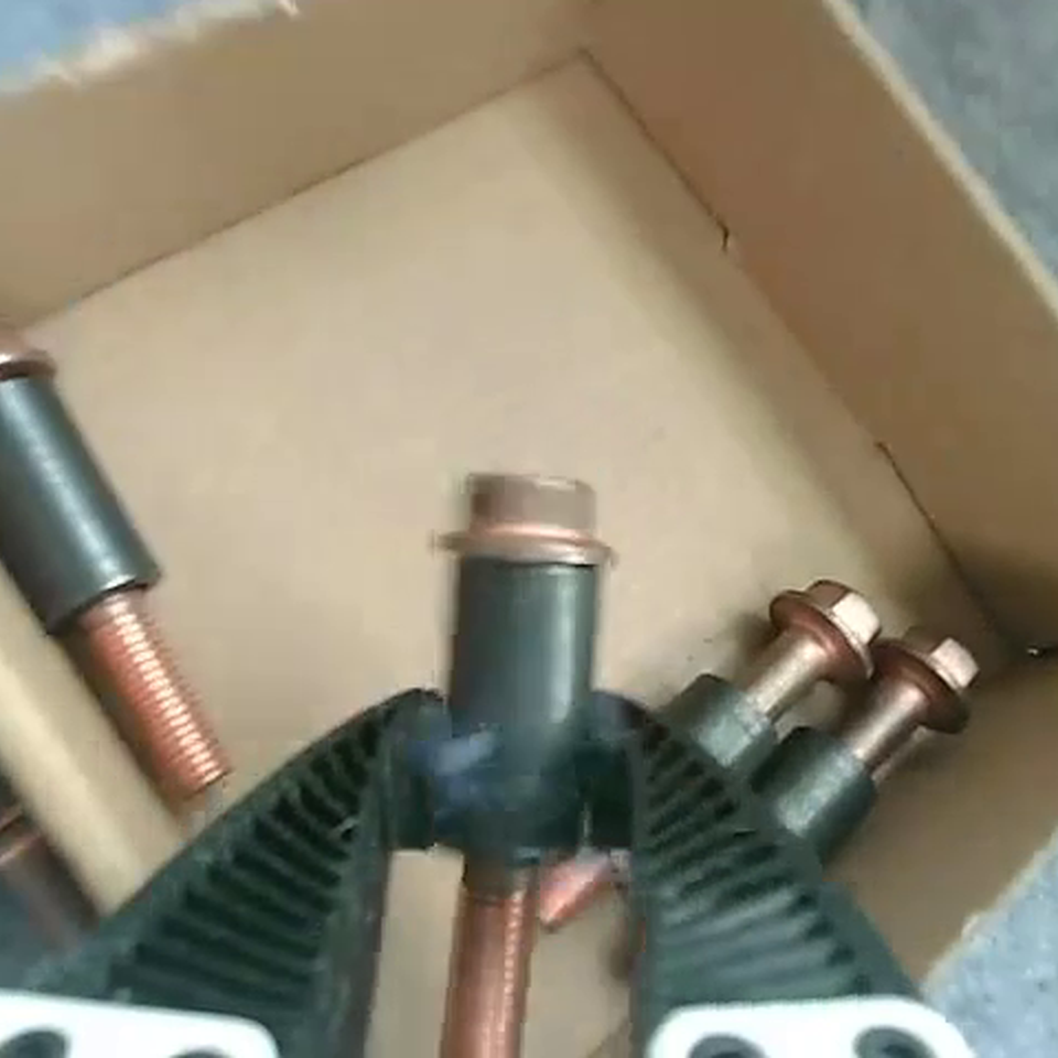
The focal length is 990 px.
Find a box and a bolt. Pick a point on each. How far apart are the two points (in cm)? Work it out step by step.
Box: at (340, 254), depth ~ 18.1 cm
Bolt: at (929, 673), depth ~ 17.3 cm
Gap in the image plane ~ 12.8 cm
Depth gap = 18.1 - 17.3 = 0.8 cm
Distance = sqrt(gap in the image plane**2 + depth gap**2) = sqrt(12.8**2 + 0.8**2) = 12.8 cm
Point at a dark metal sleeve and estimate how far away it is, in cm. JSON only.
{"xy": [12, 450], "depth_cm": 13.9}
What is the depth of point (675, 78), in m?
0.189
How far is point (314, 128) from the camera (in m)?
0.163
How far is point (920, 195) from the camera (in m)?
0.162
